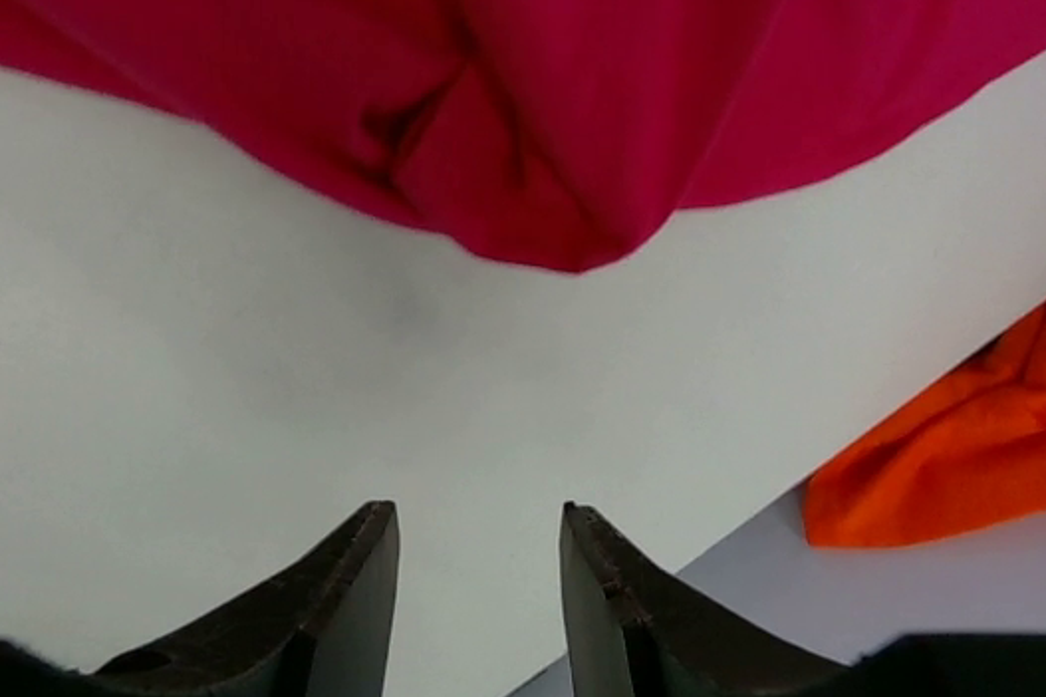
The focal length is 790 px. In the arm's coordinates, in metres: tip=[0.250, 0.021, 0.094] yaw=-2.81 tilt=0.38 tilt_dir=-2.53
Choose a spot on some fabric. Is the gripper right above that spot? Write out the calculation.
Fabric: pixel (1011, 439)
Where the gripper would land: (357, 268)
Gap right in the picture ~ 0.296 m
Gap up in the picture ~ -0.154 m
Picture right, in the arm's axes = (cos(yaw), sin(yaw)) = (cos(-2.81), sin(-2.81)) = (-0.946, -0.326)
Picture up, in the arm's axes = (-sin(yaw), cos(yaw)) = (0.326, -0.946)
Move = gap right * picture right + gap up * picture up = 0.296 * (-0.946, -0.326) + (-0.154) * (0.326, -0.946) = (-0.330, 0.049) m
New position = tip + move = (0.250, 0.021) + (-0.330, 0.049) = (-0.080, 0.070) m
Distance to move = sqrt((-0.330)**2 + 0.049**2) = 0.334 m
Lined up (within 0.02 m)? 0.334 >= 0.02, so no
